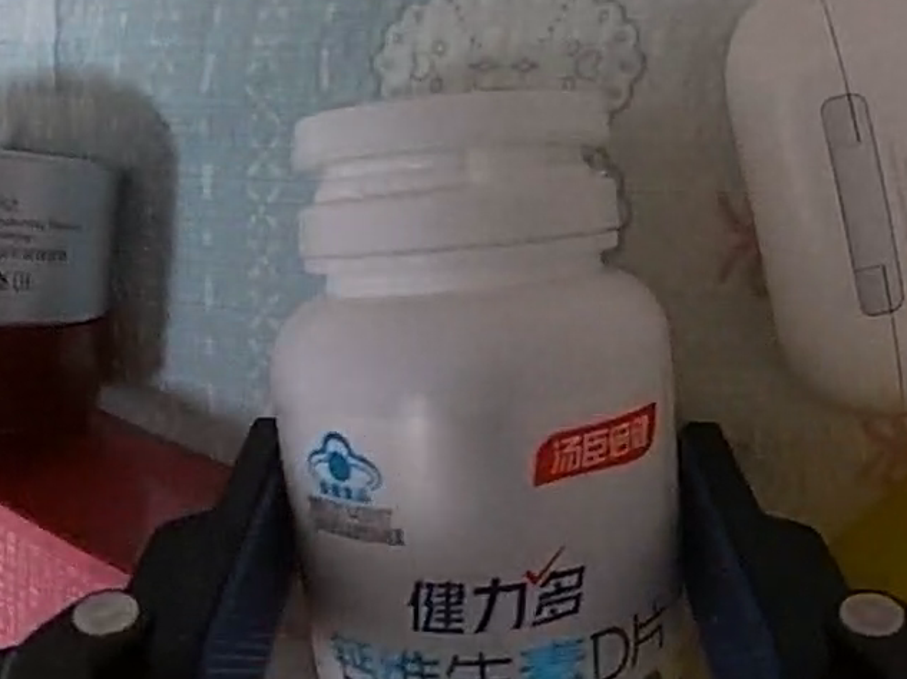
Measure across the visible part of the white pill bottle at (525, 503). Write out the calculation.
Physical span ≈ 4.2 cm
Edge pixels: (296, 517), (675, 495)
Apparent span = sqrt((675 - 296)^2 + (517 - 495)^2) = 380 px
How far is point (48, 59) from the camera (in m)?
0.140
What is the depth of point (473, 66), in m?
0.121
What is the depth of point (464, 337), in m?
0.086
